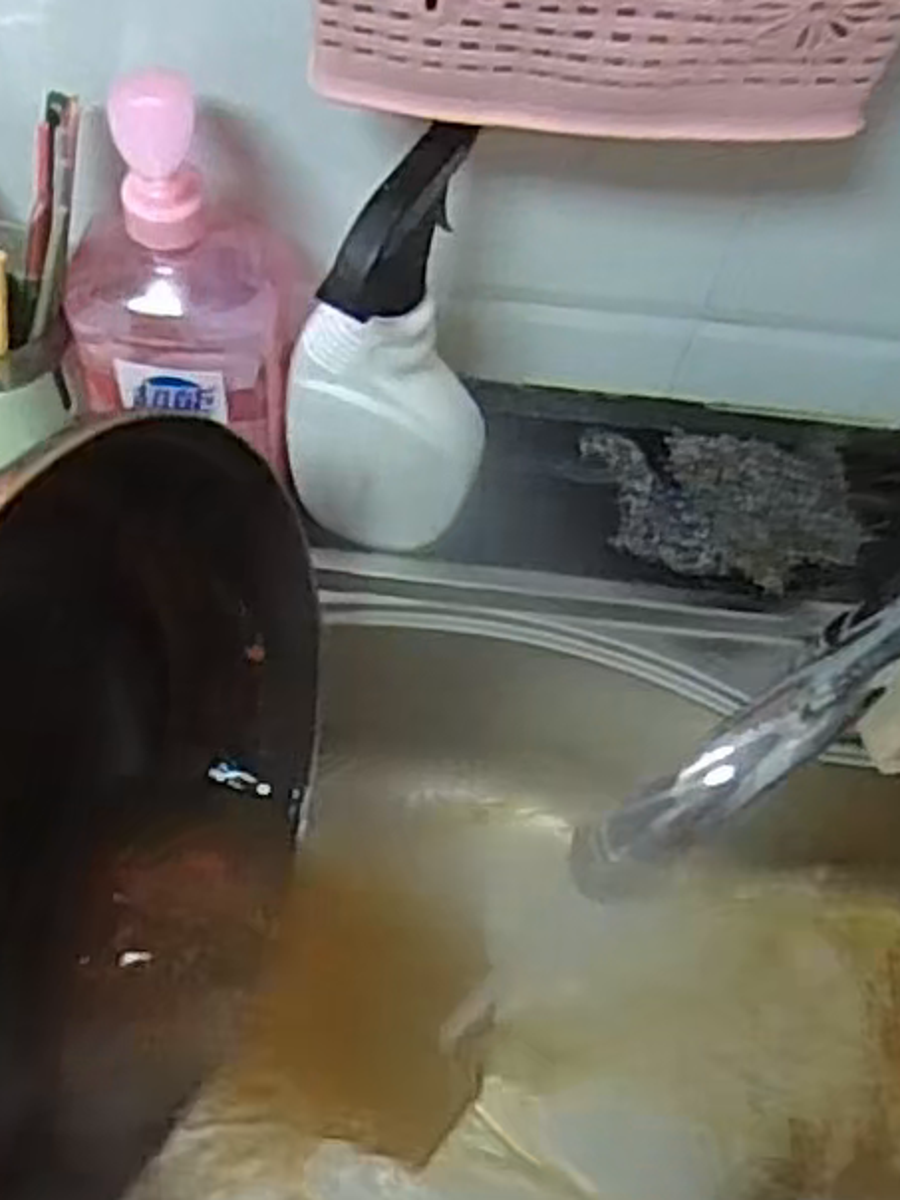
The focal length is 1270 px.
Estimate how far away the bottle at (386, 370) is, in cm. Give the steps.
Opposite edges: (419, 138), (416, 551)
Real size ≈ 18.6 cm
Size in the image = √((419 − 416)² + (551 − 138)²) = 413 px
Distance from the camera = focal length × real size ÷ size in the image = 1270 × 18.6 ÷ 413 = 57.2 cm
